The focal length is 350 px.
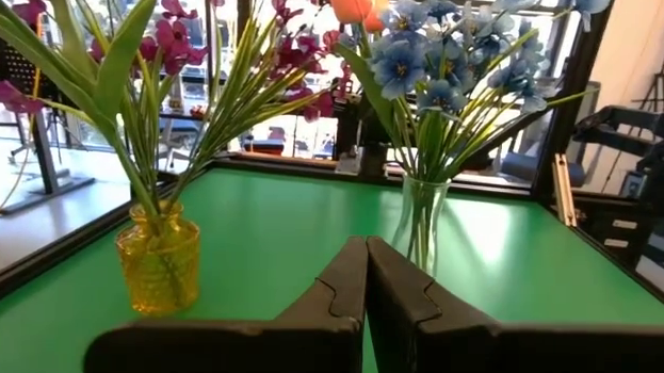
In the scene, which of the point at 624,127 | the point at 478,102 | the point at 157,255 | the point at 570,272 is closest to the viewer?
the point at 478,102

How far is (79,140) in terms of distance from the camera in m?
3.56

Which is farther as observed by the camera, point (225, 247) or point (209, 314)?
point (225, 247)

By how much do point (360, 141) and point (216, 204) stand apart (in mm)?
320

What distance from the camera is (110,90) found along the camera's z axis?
229mm

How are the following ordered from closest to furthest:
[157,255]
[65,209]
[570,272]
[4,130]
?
[157,255], [570,272], [65,209], [4,130]

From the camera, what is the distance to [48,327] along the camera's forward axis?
31.0cm

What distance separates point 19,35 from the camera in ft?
0.62

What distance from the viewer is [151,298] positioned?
32.0 centimetres

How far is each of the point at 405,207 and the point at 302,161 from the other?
51.4 cm

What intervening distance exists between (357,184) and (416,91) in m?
0.53

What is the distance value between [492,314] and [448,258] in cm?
11.8

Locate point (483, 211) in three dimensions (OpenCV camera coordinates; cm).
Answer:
(29.7, 4.9, 67.2)

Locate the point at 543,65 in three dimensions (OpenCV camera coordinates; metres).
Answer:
(0.156, -0.089, 0.252)

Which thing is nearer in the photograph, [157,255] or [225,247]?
[157,255]

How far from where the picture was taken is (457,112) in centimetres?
23.4

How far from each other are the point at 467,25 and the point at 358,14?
80 mm

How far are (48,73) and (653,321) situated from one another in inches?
24.14

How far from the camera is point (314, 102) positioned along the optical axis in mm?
373

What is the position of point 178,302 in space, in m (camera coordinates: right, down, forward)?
(-0.148, 0.112, 0.331)

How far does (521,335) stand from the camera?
0.04m

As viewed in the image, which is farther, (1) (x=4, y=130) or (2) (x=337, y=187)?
(1) (x=4, y=130)

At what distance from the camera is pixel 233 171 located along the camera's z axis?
786 mm
